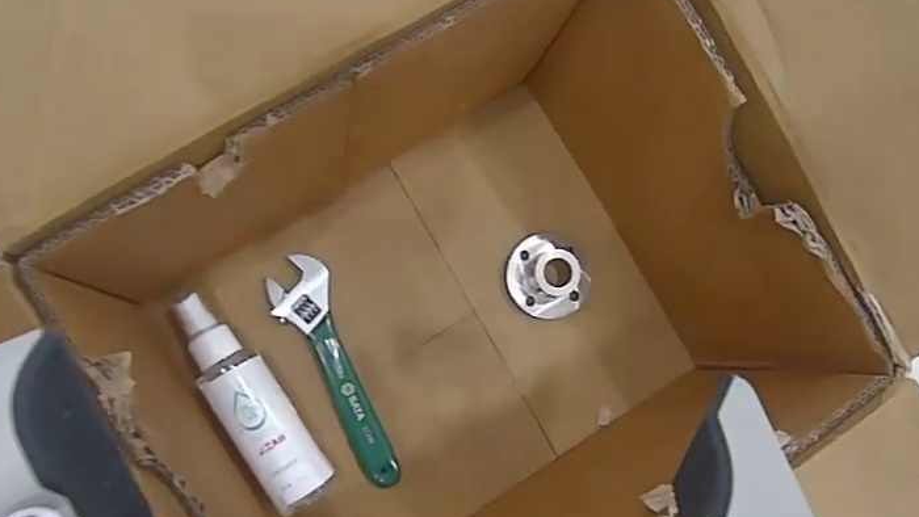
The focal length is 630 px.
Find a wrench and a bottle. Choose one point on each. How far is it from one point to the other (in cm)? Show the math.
Wrench: at (335, 390), depth ≈ 39.0 cm
Bottle: at (252, 424), depth ≈ 35.6 cm
Difference in the image plane ≈ 4.7 cm
Depth difference = 39.0 − 35.6 = 3.4 cm
Straight-line distance = √(difference in the image plane² + depth difference²) = √(4.7² + 3.4²) = 5.8 cm
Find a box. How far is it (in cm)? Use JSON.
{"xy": [634, 85], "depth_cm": 33.2}
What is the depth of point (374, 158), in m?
0.372
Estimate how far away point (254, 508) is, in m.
0.354
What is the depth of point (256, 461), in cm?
35.9
